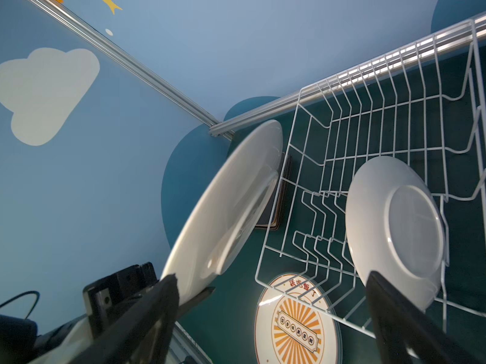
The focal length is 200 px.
Would the white plate seen at (392, 216) mostly fit inside a crop of the image's right half? Answer: Yes.
Suppose the lens faces south horizontally: is the white plate seen at (392, 216) more to the east or west of the image centre? Answer: West.
